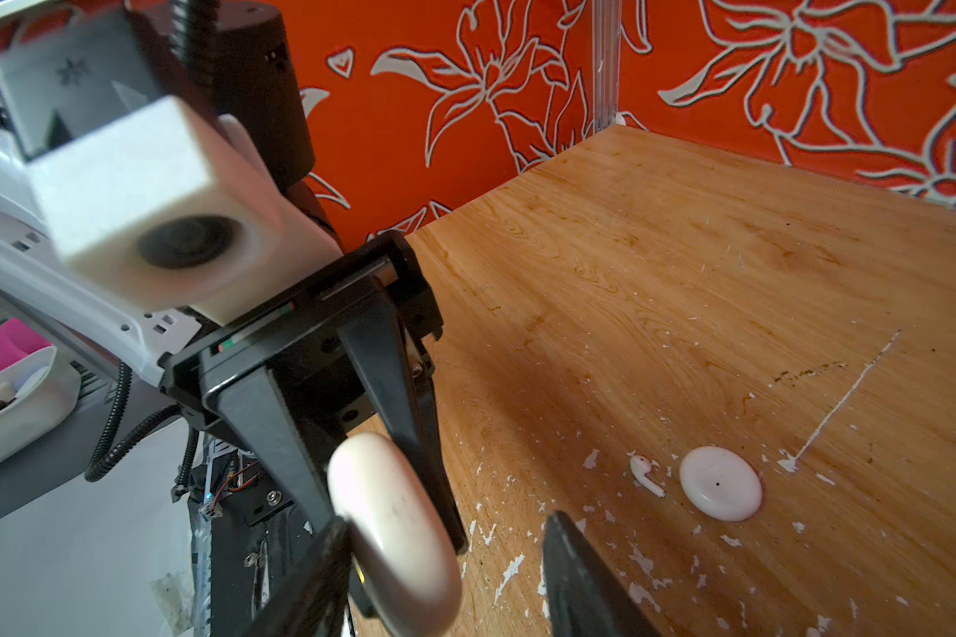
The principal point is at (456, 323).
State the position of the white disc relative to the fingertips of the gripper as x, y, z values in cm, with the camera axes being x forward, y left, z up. (17.2, -19.6, -6.0)
